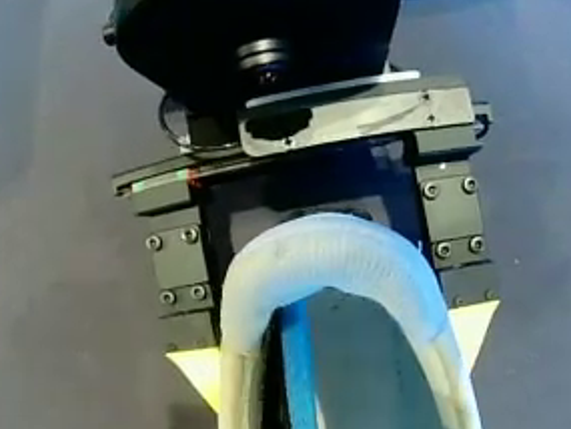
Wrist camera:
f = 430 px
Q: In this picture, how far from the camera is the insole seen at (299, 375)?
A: About 102 mm from the camera.
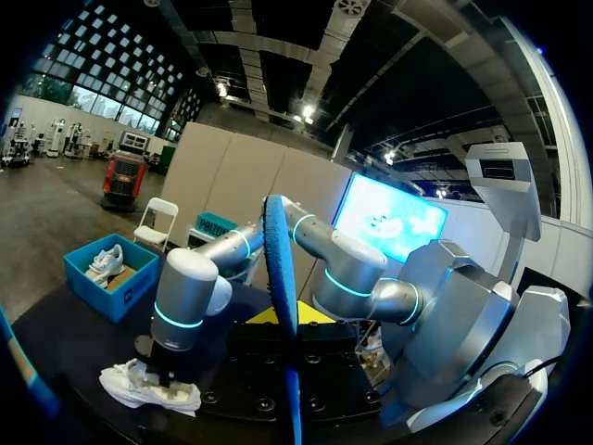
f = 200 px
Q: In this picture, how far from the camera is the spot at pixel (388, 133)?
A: About 5265 mm from the camera.
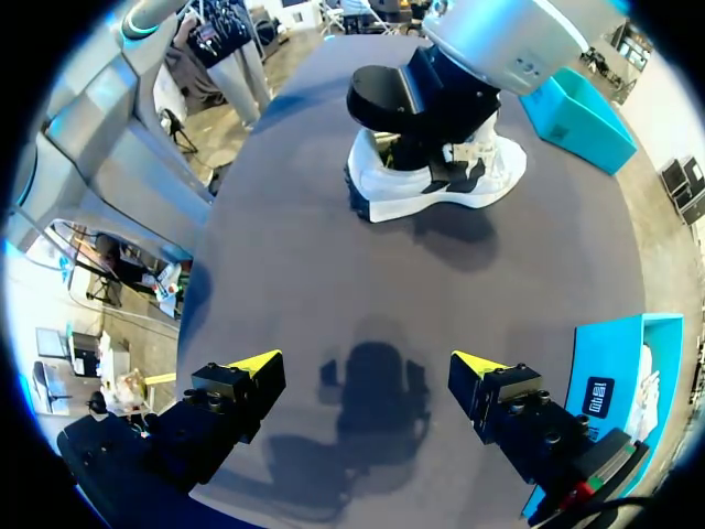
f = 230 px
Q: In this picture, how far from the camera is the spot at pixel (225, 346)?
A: About 280 mm from the camera.
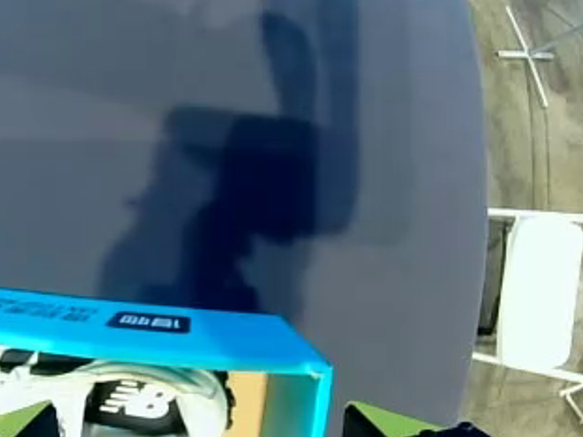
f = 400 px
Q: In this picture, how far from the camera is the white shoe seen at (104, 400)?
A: About 267 mm from the camera.
